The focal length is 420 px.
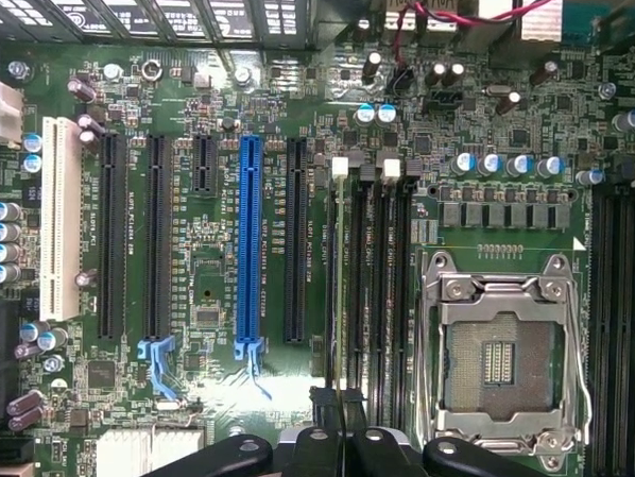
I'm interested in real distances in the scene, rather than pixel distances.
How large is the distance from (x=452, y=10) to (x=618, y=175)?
0.104 m

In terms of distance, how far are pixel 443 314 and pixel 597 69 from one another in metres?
0.140

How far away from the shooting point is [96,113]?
190 millimetres

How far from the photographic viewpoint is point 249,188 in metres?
0.188

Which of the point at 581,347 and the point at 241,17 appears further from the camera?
the point at 581,347

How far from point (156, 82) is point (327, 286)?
0.402 feet

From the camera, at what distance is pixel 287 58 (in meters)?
0.195

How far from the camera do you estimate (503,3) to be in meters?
0.170

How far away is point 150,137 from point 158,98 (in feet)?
0.068

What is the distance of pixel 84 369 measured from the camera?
0.190m

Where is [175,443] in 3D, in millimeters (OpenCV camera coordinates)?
(-63, 92, 184)

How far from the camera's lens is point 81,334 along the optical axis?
0.190 meters

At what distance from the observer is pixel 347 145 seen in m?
0.196

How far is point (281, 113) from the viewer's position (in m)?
0.195

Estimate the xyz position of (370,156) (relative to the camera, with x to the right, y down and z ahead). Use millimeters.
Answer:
(24, -38, 196)

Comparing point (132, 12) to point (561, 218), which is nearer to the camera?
point (132, 12)

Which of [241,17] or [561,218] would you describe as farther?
[561,218]

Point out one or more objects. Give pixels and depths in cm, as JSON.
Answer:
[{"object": "socket", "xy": [498, 352], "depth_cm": 19.4}, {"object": "ram", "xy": [340, 284], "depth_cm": 19.0}]
